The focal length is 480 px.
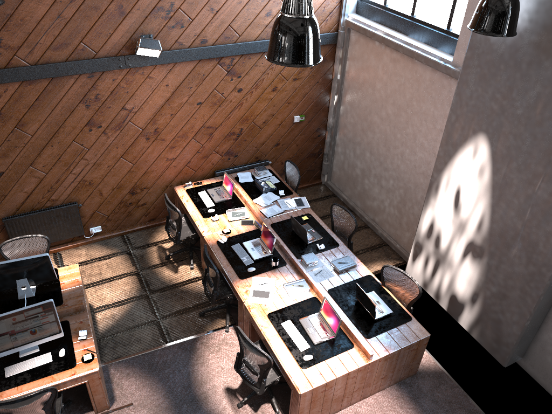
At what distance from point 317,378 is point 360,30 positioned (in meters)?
5.08

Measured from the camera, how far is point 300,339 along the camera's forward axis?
533 centimetres

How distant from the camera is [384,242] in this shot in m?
7.99

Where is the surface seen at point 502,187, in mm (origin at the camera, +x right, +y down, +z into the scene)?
(2512, -212, 5298)

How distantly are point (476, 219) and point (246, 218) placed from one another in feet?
10.4

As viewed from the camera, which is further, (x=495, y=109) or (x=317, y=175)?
(x=317, y=175)

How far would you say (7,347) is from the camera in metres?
4.88

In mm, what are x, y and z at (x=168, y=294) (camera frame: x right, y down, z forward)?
(-1535, 1243, 6825)

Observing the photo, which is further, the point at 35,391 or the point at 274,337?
the point at 274,337

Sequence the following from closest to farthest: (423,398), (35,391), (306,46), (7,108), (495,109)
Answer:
(306,46) → (35,391) → (495,109) → (423,398) → (7,108)

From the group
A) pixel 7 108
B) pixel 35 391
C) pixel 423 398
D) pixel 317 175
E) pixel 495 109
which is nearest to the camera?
pixel 35 391

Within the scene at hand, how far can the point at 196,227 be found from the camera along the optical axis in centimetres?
700

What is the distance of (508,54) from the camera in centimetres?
485

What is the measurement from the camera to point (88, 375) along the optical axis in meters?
4.93

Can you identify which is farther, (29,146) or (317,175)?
(317,175)

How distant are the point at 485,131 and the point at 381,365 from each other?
9.35 feet

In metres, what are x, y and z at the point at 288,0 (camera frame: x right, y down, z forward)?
(0.09, -1.48, 3.42)

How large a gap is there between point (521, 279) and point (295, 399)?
2843 millimetres

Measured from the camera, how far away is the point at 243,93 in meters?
7.50

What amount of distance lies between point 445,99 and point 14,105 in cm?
550

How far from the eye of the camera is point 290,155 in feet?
28.4

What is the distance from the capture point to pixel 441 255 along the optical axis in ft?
21.1

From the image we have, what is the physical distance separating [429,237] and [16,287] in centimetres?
527
